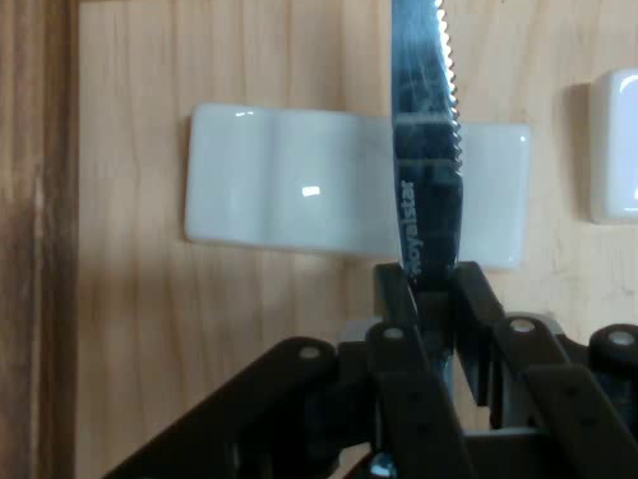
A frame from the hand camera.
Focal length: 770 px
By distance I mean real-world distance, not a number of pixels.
distance point (123, 456) to point (318, 59) - 14cm
distance point (112, 424) to point (239, 23) - 14cm
distance point (179, 374) to point (32, 104) - 12cm
point (112, 424) to point (32, 104) depth separation - 10cm
lens-to-point (179, 374) distance - 25cm
